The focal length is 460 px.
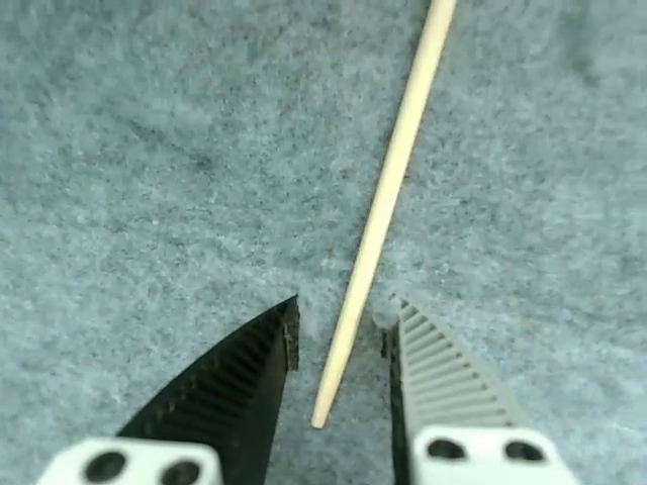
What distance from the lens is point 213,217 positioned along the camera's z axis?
117 millimetres

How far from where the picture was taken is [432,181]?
4.23 inches

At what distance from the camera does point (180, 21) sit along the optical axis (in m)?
0.109

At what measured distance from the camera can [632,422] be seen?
0.113 m

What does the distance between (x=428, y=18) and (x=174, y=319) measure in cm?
9.8

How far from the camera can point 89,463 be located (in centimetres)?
7.2

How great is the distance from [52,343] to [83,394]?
0.018m

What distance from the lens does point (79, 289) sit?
12.7cm

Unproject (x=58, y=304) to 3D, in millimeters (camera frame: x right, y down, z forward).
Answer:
(-75, 18, 129)

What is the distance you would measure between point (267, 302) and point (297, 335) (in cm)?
1.2

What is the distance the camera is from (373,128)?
0.107m

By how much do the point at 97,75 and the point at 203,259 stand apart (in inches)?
2.07

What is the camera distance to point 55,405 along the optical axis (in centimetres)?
13.6

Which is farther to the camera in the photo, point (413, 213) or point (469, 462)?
point (413, 213)

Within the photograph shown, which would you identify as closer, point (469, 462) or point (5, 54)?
point (469, 462)

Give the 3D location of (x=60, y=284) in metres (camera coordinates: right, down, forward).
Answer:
(-0.073, 0.012, 0.127)

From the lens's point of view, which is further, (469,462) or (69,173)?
(69,173)

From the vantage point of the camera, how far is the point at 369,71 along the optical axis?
0.105 metres

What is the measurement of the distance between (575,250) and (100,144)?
0.390 feet

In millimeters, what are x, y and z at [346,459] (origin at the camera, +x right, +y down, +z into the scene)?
(6, 60, 126)

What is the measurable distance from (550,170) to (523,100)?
0.017m
